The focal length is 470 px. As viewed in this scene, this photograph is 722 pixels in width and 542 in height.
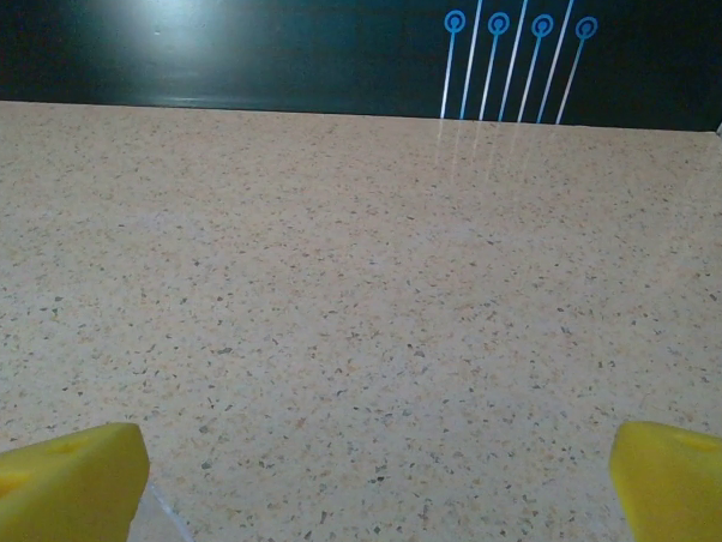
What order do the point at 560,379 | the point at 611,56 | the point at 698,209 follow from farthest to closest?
the point at 611,56 > the point at 698,209 > the point at 560,379

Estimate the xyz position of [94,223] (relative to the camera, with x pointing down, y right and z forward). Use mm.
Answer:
(-32, -182, 322)

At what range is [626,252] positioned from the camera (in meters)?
0.309

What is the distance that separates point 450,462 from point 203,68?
1.314ft

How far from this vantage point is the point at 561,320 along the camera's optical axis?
0.264m

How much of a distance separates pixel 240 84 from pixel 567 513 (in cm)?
42.3

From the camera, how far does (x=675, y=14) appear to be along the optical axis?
1.248ft

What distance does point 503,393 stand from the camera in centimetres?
22.9

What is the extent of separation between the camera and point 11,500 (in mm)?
64

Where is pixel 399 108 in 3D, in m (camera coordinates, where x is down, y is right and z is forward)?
(-0.155, 0.037, 0.445)

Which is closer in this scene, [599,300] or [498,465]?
[498,465]

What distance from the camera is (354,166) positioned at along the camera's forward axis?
382 mm

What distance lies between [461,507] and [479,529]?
10 millimetres

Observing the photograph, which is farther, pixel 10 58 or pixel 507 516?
pixel 10 58

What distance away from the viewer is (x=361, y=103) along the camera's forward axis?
1.460 ft

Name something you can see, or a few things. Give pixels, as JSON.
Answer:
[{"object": "clear bag", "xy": [166, 521]}]

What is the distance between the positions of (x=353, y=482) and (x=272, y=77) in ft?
1.207

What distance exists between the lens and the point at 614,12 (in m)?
0.382
